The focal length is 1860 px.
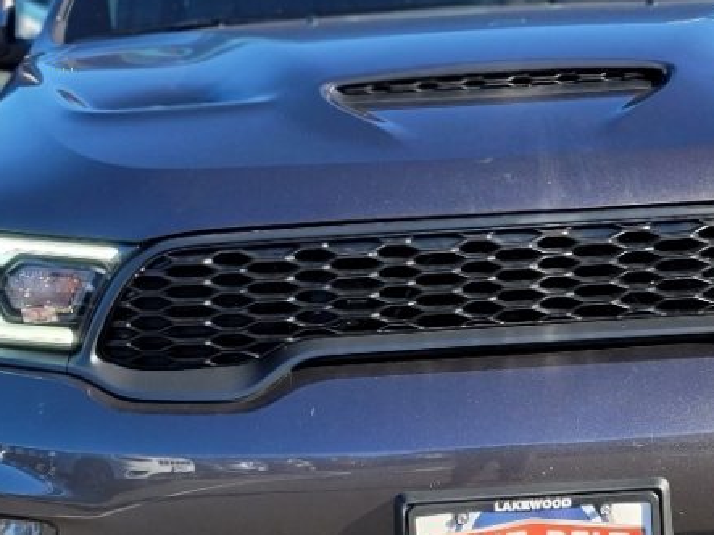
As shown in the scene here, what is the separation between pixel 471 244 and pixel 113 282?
48 cm

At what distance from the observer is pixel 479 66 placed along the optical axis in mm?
2812

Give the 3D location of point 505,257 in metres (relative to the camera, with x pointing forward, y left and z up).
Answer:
(2.43, -0.19, 0.01)

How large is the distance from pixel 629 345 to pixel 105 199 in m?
0.73

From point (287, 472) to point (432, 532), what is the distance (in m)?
0.20

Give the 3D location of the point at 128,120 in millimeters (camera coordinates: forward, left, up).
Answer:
(2741, 331, 214)

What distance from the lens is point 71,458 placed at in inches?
94.4

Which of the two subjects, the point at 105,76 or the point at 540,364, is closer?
the point at 540,364

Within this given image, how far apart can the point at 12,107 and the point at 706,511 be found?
1.33m

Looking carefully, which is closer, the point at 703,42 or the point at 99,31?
the point at 703,42

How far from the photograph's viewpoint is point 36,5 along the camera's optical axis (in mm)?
22515

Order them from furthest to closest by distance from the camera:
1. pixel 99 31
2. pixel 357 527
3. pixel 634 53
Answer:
pixel 99 31 → pixel 634 53 → pixel 357 527

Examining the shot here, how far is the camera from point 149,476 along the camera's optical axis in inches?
93.0

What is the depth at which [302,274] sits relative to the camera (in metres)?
2.45

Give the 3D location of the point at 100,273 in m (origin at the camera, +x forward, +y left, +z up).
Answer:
(2.51, 0.34, -0.01)

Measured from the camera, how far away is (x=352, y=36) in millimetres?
3258

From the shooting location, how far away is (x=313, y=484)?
232 centimetres

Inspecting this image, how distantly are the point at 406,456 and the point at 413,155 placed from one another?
1.41 feet

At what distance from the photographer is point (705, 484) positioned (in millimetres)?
2297

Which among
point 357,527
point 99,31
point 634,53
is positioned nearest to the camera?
point 357,527

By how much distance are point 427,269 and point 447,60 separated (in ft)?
1.87

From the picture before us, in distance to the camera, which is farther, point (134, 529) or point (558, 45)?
point (558, 45)

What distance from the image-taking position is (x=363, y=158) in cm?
250
